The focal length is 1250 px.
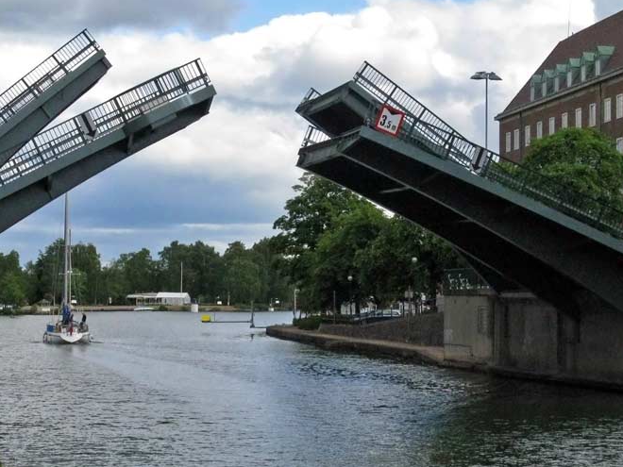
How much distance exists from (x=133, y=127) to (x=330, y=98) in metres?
4.83

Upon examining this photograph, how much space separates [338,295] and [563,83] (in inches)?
737

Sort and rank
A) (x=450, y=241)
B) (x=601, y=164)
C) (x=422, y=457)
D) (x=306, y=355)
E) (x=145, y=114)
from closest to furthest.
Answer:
(x=422, y=457)
(x=145, y=114)
(x=450, y=241)
(x=601, y=164)
(x=306, y=355)

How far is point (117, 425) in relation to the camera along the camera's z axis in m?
27.1

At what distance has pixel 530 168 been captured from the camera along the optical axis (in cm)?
4699

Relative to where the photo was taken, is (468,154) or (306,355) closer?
(468,154)

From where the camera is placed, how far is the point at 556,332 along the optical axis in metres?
38.4

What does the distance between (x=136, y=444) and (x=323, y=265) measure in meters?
50.2

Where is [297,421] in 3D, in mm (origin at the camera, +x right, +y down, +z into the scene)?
(-315, 4311, 28694)

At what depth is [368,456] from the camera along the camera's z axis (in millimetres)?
22982

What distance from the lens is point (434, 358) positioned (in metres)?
47.6

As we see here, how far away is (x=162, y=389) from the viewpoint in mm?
37607

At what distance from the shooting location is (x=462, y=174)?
2978 centimetres

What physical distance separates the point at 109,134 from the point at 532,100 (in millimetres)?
51246

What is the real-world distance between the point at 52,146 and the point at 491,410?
12337 mm

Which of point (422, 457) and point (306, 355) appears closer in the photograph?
point (422, 457)

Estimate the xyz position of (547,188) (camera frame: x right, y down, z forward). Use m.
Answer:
(5.99, -1.15, 31.87)

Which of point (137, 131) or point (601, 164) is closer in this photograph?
point (137, 131)

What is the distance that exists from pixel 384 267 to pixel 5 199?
3441cm

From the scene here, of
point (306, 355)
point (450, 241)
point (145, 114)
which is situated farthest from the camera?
point (306, 355)

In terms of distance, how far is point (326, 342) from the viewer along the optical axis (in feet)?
211

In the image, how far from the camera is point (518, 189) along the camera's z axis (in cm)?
3084

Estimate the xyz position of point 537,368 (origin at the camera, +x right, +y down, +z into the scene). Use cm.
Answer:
(718, 429, 3985)
